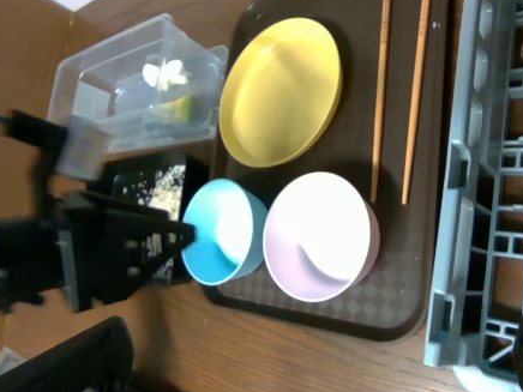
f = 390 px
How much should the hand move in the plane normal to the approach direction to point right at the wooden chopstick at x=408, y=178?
Right by 3.3 in and down by 2.1 in.
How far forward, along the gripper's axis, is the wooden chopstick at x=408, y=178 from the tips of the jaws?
About 10.5 in.
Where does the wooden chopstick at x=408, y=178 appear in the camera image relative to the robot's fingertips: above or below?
Above.
